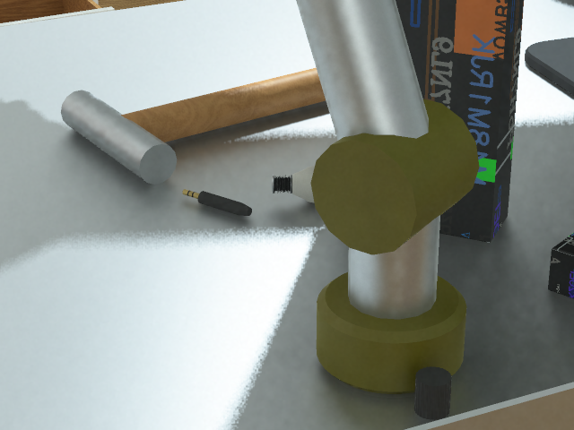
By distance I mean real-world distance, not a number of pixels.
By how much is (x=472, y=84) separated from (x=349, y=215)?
0.167 meters

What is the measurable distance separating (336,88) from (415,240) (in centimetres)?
8.1

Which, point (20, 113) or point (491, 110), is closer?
point (491, 110)

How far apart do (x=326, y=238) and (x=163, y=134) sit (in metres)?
0.164

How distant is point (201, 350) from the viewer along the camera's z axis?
0.719 m

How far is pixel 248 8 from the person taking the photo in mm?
1205

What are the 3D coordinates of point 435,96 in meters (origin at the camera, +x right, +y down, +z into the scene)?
(0.083, -0.066, 0.797)

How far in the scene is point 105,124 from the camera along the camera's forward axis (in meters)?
0.920

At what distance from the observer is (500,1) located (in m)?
0.759

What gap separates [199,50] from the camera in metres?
1.112

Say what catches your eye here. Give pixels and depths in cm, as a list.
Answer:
- hammer (182,119): 94.1 cm
- cap (432,392): 65.7 cm

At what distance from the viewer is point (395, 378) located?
675mm

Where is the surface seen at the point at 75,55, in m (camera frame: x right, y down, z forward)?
(-0.163, -0.124, 1.104)

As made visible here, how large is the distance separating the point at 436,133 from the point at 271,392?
148 millimetres

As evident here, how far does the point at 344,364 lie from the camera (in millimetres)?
681

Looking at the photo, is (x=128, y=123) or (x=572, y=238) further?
(x=128, y=123)

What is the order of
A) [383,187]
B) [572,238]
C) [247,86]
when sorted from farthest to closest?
[247,86] > [572,238] > [383,187]

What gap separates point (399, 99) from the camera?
64.0 centimetres
